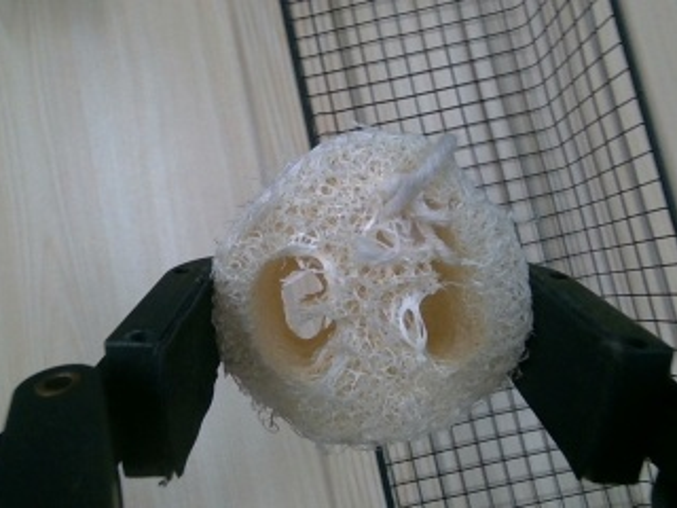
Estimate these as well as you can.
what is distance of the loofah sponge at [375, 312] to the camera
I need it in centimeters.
~7.4 cm.
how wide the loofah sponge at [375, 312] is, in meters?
~0.053 m.
